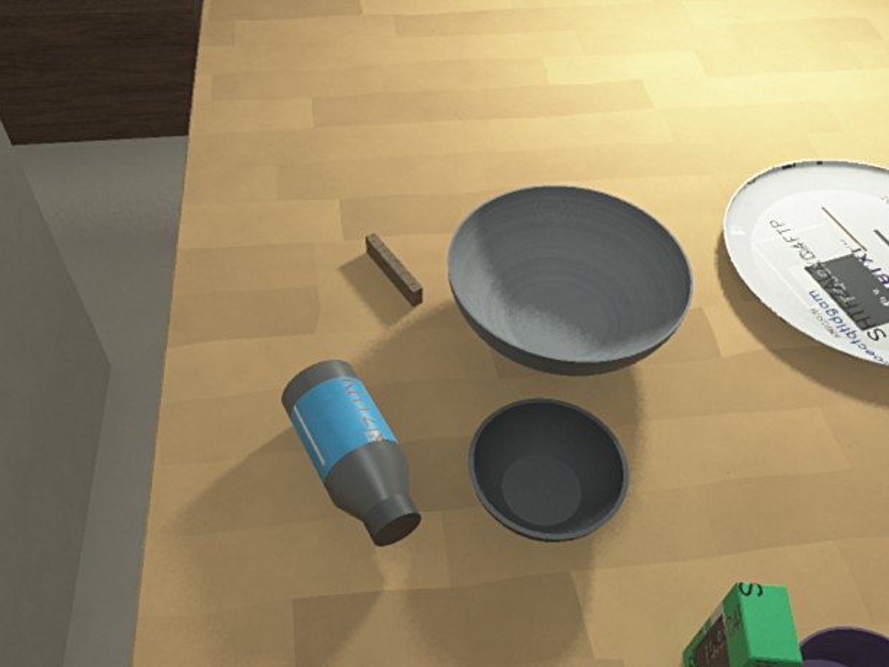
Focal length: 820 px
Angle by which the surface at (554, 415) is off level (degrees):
69
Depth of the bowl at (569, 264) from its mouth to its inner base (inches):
2.3
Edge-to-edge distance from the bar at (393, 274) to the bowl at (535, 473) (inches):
4.8
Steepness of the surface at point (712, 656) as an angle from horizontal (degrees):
90
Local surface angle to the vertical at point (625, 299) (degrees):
51
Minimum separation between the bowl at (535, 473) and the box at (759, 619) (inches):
2.8
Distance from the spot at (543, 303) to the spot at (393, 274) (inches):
4.4
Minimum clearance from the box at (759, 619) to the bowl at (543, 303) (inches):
6.0
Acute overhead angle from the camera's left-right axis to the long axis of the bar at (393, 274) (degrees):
56
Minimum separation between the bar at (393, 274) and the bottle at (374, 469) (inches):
3.4
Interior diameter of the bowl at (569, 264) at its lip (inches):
6.2
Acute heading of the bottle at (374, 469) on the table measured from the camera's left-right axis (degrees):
61
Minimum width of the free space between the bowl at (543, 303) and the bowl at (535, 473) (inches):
0.6
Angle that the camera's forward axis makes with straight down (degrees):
39
